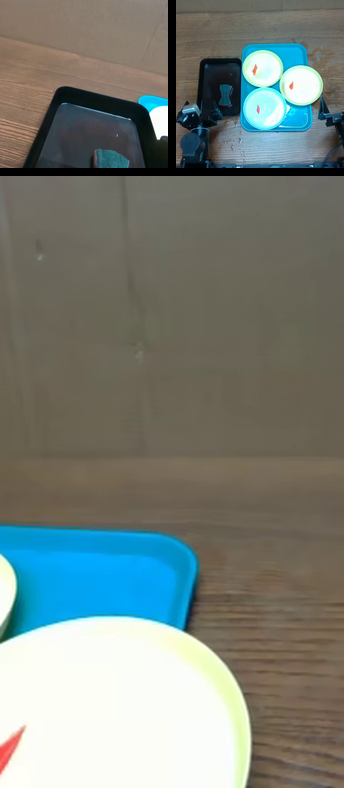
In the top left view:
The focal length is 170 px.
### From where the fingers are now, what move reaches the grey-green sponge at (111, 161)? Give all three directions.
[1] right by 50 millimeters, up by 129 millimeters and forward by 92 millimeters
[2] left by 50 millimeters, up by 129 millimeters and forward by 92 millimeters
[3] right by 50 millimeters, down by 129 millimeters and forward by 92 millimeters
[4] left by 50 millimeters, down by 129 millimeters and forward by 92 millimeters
[3]

